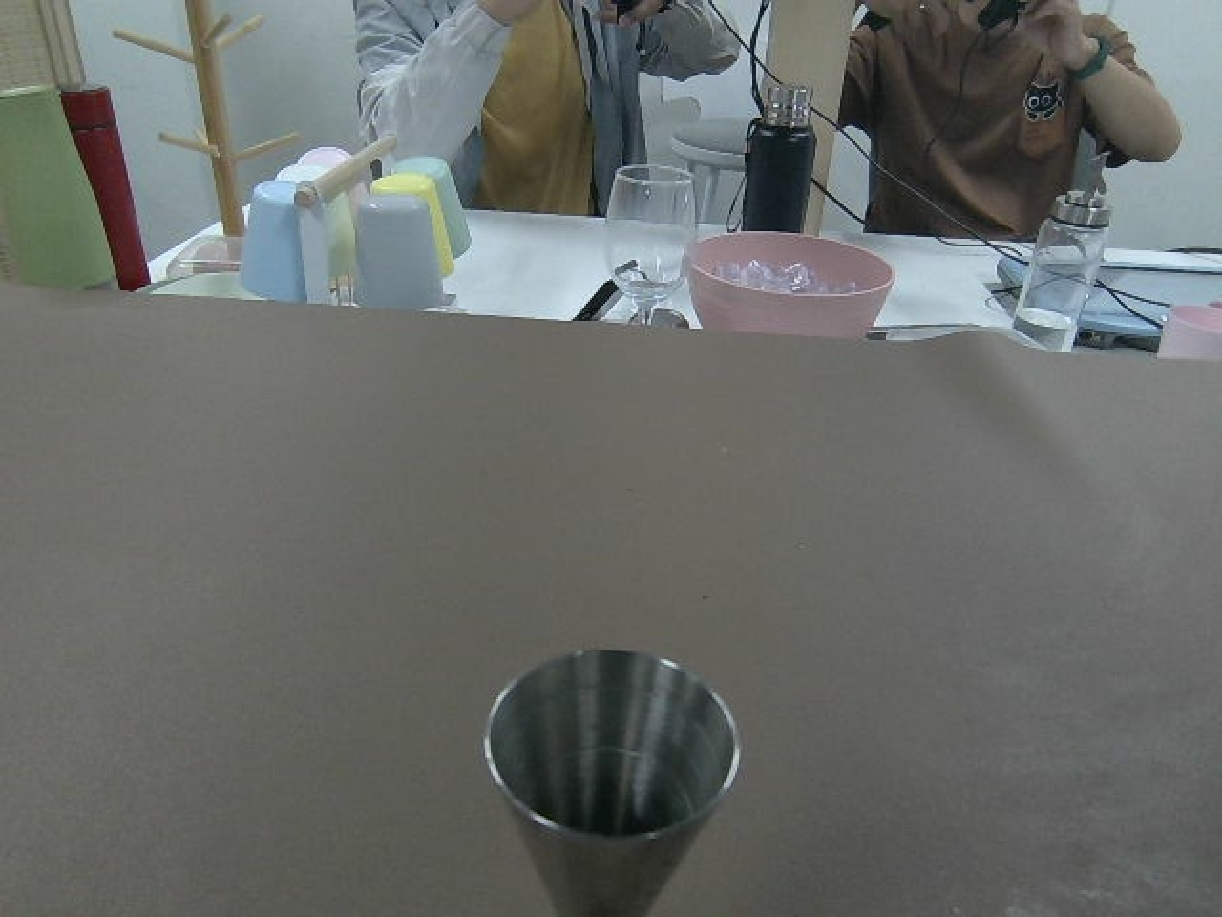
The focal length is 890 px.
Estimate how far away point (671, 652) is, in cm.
35.5
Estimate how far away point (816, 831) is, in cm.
28.5
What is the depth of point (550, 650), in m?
0.353
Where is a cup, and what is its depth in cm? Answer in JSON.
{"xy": [608, 744], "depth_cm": 19.1}
